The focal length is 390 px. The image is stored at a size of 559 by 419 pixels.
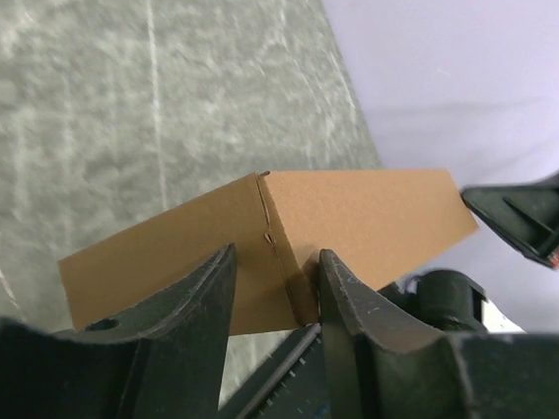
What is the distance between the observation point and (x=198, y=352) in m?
0.094

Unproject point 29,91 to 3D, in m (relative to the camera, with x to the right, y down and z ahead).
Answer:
(-0.169, -0.080, 0.264)

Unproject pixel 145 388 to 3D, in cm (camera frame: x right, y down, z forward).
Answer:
(-2.1, 2.9, 6.2)

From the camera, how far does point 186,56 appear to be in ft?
1.268

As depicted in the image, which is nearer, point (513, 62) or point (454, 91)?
point (513, 62)

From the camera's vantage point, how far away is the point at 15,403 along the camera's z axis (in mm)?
38

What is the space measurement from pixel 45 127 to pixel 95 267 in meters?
0.144

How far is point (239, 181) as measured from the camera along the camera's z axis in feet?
0.497

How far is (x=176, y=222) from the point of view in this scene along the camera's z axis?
16.1 centimetres

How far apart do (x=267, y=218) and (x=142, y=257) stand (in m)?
0.061

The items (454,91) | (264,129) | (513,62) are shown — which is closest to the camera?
(264,129)

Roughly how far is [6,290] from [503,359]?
0.881 feet

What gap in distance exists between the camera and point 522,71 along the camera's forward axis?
1.892 feet

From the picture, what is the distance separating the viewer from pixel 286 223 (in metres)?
0.145

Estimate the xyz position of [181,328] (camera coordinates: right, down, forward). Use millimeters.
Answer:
(-20, 25, 80)

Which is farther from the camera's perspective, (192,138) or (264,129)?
(264,129)

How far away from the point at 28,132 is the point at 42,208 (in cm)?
5.2

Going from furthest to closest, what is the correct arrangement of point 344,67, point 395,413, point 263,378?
point 344,67
point 263,378
point 395,413

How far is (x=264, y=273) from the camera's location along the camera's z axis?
144 mm

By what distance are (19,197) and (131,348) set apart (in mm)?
238

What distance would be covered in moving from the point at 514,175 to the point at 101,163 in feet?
2.045

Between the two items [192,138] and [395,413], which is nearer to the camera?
[395,413]

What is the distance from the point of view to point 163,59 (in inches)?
14.24
